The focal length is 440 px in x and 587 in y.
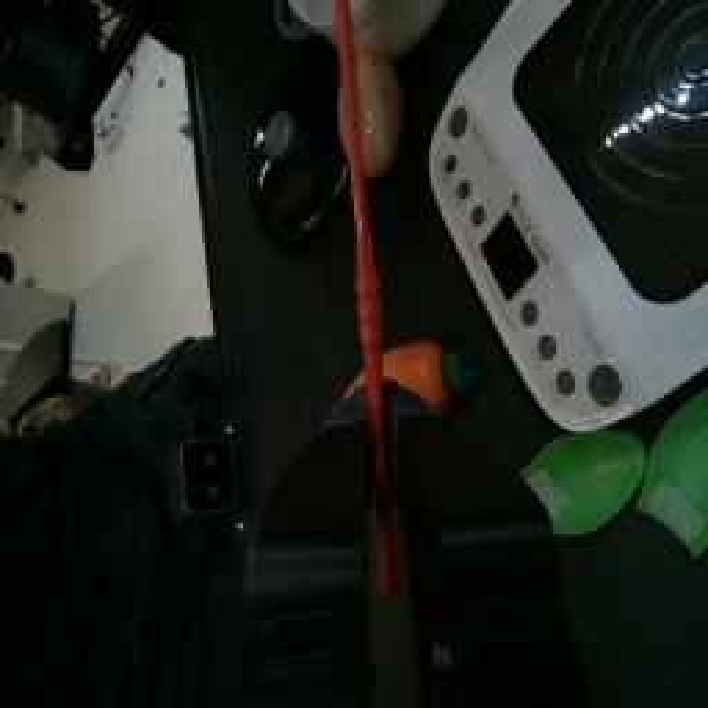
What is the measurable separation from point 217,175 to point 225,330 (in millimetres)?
118

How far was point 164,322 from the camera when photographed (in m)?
1.66

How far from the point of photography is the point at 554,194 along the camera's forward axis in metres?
0.19

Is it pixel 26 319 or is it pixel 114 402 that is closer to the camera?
pixel 114 402

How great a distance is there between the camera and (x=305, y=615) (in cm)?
7.1

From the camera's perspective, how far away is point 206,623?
0.59m

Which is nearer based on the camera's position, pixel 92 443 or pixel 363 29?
pixel 363 29

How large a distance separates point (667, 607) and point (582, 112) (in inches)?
6.43

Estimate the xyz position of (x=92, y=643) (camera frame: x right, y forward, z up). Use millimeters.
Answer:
(-335, 547, -277)

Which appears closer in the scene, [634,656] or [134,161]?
[634,656]

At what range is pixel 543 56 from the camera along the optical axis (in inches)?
8.01

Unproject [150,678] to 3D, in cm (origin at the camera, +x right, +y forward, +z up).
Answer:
(-26.2, 54.9, -31.3)

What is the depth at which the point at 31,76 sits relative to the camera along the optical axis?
20.17 inches

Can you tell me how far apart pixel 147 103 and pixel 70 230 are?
2.516 feet

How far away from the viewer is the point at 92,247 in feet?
7.04

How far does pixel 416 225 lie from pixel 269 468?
0.17 m

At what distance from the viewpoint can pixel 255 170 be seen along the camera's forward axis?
346mm
